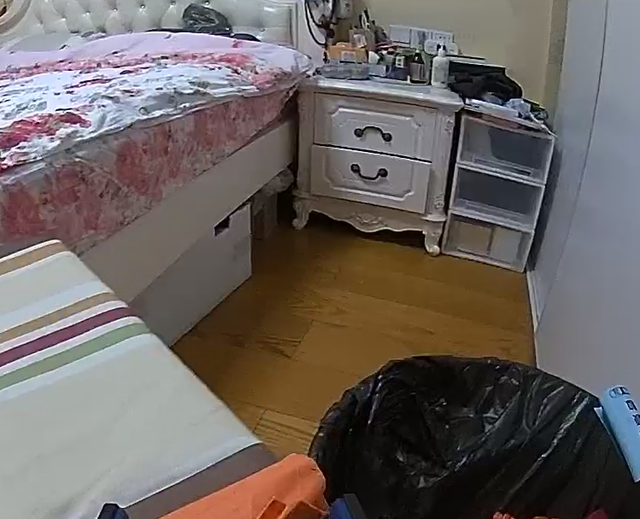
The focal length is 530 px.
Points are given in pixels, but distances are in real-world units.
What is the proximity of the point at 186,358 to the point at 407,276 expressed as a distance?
0.783m

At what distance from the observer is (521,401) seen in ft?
1.213

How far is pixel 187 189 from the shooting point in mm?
1156

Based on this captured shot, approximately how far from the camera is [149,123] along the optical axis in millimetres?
970

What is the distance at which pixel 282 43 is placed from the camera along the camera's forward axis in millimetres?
2008

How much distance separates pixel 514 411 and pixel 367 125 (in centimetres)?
146.5

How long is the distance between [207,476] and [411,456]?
201 millimetres

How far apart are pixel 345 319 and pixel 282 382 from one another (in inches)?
12.70

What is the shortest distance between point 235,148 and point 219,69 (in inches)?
9.35

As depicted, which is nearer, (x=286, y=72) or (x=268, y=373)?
(x=268, y=373)

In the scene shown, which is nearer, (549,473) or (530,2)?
(549,473)

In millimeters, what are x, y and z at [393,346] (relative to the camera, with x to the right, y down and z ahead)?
(194, 221, 1359)

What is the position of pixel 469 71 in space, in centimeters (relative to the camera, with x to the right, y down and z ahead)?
(54.4, -69.0, 174.9)

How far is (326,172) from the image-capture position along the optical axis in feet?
5.957

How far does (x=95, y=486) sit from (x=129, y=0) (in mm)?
2372

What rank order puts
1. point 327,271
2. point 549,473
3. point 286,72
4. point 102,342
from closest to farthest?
point 102,342 → point 549,473 → point 286,72 → point 327,271

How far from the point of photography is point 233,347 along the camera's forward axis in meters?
1.296

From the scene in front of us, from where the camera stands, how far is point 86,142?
80.4cm

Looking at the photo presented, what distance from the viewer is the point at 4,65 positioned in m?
1.882

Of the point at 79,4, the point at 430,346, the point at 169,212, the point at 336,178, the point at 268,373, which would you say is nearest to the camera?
the point at 169,212

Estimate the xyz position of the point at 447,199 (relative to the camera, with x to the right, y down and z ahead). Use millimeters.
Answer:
(445, -222, 1801)

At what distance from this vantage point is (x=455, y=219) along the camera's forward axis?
182.7cm

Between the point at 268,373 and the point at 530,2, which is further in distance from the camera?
the point at 530,2
